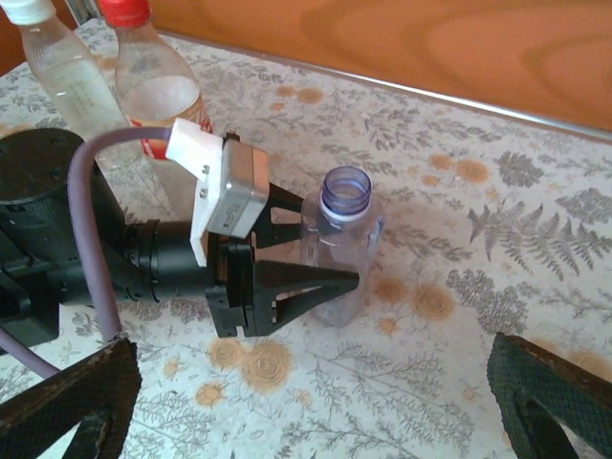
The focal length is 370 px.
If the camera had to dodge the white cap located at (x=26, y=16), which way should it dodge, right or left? Right.
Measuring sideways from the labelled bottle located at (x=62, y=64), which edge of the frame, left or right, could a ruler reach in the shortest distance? Left.
